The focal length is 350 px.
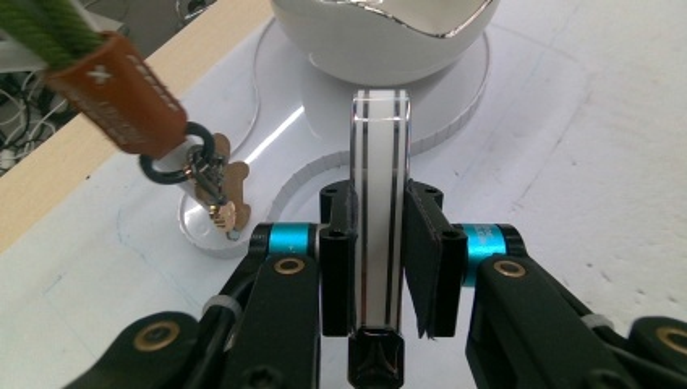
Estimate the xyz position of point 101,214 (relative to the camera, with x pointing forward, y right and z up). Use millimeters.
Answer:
(230, -159, -13)

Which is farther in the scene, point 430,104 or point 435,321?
point 430,104

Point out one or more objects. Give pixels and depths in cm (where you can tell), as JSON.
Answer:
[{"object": "white bowl", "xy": [381, 38], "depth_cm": 17.0}, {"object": "small clear disc", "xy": [206, 235]}]

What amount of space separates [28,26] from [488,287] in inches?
4.53

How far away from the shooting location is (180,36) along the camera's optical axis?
1.071 ft

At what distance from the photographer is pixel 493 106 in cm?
23.5

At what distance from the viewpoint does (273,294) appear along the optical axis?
62mm

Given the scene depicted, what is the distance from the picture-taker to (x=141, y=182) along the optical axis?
9.31 inches

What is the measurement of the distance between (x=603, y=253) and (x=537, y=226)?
0.036 meters

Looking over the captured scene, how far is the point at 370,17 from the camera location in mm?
162

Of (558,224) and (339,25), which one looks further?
(558,224)

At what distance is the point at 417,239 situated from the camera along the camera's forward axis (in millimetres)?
88

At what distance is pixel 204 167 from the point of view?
13.7cm

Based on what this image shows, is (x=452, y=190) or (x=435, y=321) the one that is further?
(x=452, y=190)

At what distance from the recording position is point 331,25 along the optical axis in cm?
17.2

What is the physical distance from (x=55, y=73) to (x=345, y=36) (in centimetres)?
12.4

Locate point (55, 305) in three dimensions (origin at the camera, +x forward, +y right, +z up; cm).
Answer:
(20.7, -17.1, -6.6)

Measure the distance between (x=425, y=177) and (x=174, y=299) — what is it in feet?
0.539
